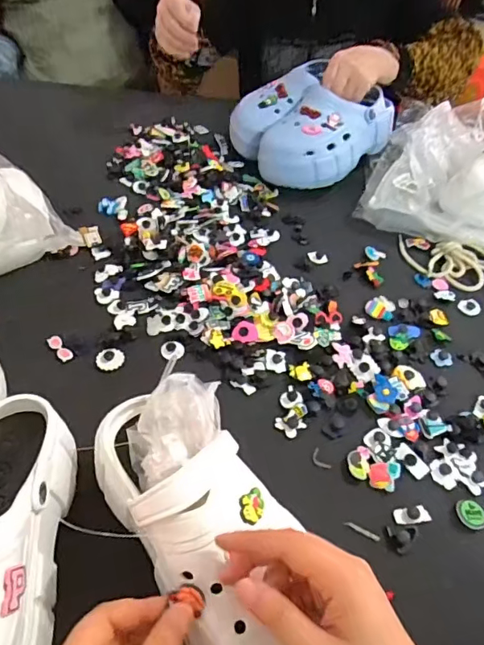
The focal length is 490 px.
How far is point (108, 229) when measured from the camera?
0.676m

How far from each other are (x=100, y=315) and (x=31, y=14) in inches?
91.34

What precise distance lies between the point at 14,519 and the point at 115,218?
46.7cm

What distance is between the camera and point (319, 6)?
972 mm

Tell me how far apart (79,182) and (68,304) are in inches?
11.85

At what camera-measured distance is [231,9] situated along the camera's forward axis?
41.77 inches

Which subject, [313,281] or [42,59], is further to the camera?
[42,59]

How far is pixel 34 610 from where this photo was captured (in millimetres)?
326

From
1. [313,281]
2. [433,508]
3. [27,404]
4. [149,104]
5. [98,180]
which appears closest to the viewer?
[27,404]

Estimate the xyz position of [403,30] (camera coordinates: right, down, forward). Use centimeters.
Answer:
(32.3, -58.5, 98.6)

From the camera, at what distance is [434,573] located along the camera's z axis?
416 millimetres

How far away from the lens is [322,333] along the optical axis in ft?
1.877

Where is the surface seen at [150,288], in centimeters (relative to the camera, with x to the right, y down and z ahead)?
(-11.1, -4.2, 59.9)

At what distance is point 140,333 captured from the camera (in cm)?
55.5

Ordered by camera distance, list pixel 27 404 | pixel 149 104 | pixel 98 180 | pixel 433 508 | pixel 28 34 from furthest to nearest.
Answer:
pixel 28 34
pixel 149 104
pixel 98 180
pixel 433 508
pixel 27 404

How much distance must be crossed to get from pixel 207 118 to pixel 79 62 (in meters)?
1.856

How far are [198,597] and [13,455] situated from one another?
0.184 metres

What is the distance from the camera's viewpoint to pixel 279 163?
29.19 inches

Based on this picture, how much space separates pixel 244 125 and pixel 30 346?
49.0 centimetres

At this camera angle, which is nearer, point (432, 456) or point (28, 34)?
point (432, 456)

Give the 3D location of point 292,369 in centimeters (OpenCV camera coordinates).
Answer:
(5.5, 5.1, 53.4)

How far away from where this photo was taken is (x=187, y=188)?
74.9 cm
